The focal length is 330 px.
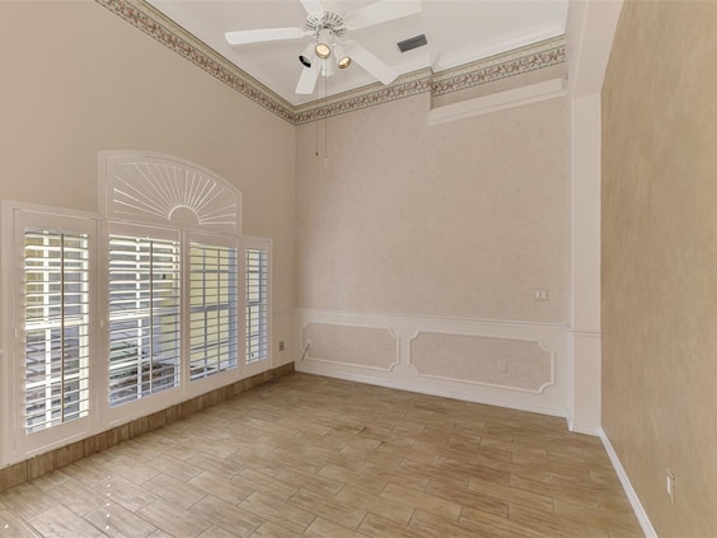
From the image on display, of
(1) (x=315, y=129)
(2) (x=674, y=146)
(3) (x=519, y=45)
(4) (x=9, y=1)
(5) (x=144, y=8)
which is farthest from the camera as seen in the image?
(1) (x=315, y=129)

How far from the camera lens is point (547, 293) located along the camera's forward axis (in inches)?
134

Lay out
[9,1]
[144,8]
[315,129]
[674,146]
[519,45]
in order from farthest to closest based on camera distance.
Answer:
[315,129] > [519,45] > [144,8] > [9,1] > [674,146]

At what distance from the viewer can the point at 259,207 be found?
13.6ft

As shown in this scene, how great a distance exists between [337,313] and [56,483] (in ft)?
9.96

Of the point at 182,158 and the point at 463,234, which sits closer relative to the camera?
the point at 182,158

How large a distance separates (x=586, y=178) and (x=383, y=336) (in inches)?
104

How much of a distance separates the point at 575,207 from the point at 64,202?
410 cm

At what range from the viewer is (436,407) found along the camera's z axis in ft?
11.5

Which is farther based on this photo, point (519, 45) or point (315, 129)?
point (315, 129)

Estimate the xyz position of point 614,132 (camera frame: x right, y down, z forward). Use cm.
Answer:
(187, -99, 250)

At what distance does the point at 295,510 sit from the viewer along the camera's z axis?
6.44 feet

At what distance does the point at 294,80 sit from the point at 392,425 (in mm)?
4140

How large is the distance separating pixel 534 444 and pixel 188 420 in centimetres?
307

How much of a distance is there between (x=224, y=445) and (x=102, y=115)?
9.29ft

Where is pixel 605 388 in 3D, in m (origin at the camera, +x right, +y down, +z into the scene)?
(1.99, 0.97, 2.76)

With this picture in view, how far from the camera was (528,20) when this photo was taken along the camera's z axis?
10.8 ft

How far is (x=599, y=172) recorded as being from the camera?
115 inches

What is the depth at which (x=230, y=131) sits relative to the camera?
373 centimetres

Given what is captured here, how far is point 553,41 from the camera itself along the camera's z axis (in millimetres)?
3414

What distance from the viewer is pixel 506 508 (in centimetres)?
202

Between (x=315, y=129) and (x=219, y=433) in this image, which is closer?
(x=219, y=433)

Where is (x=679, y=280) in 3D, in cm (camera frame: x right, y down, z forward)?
(138, 5, 149)
